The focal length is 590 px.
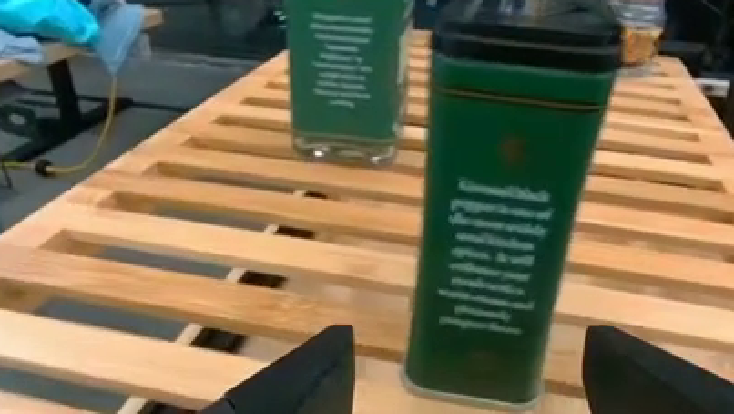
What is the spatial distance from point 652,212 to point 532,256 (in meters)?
0.12

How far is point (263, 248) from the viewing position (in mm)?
177

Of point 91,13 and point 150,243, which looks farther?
point 91,13

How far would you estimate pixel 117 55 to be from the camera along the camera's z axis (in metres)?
1.20

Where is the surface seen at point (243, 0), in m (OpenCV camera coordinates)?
(-0.695, -1.158, 3.483)

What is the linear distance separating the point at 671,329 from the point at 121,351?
0.14 m

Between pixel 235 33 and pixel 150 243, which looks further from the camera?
pixel 235 33

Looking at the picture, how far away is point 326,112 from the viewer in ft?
0.74

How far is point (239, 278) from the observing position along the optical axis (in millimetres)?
174

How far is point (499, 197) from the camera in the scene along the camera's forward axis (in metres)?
0.11

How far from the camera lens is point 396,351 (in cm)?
14.3

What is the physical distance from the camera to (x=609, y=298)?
6.37 inches

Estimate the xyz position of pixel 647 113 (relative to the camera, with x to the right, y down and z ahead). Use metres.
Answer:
(0.143, -0.047, 0.298)

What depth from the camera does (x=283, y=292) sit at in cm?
16.0

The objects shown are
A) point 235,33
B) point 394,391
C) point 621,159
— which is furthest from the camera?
point 235,33

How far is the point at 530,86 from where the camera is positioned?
0.10 meters

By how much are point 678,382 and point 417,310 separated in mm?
60

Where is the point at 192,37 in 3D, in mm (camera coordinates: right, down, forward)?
(-1050, -1015, 3714)

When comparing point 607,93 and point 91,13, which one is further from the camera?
point 91,13

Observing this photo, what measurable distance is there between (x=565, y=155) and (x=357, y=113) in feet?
0.42

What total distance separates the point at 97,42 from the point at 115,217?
1083 millimetres

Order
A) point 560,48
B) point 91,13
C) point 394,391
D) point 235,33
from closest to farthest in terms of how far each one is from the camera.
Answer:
point 560,48 < point 394,391 < point 91,13 < point 235,33

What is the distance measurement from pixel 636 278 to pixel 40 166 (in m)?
2.66
